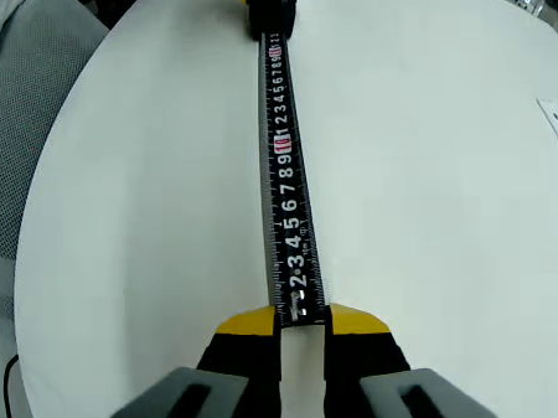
Check whether the width of the tape measure near (x=299, y=300) is under 0.05 metres.
A. Yes
B. No
A
